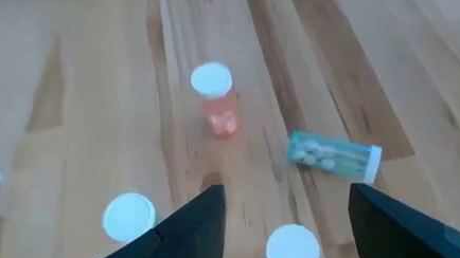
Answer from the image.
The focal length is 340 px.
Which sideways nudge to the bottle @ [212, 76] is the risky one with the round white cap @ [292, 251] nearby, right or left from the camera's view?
right
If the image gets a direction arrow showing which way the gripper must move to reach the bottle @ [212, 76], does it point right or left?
left
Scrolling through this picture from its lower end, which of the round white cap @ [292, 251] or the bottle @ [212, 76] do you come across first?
the round white cap
